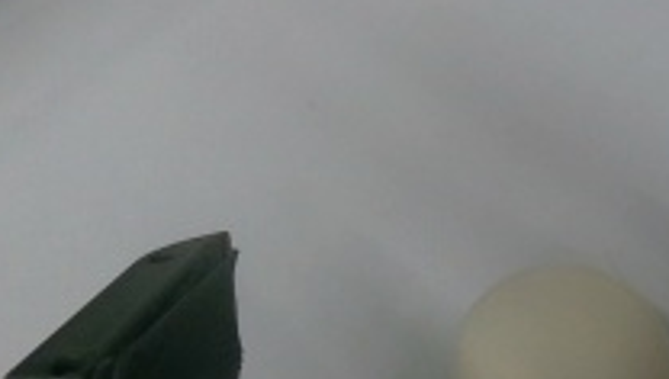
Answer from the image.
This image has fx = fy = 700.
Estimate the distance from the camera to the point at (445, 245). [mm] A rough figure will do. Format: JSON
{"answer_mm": 164}
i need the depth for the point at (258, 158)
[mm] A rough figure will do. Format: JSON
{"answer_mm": 189}
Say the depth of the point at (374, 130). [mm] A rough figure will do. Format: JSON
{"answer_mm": 185}
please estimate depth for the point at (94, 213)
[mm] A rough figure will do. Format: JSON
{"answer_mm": 192}
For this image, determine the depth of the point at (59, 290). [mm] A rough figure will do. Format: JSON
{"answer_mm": 183}
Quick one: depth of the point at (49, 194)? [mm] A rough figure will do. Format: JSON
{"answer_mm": 199}
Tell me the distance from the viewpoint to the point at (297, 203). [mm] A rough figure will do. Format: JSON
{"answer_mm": 179}
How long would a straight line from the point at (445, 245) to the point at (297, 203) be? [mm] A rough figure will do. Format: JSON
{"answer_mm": 40}
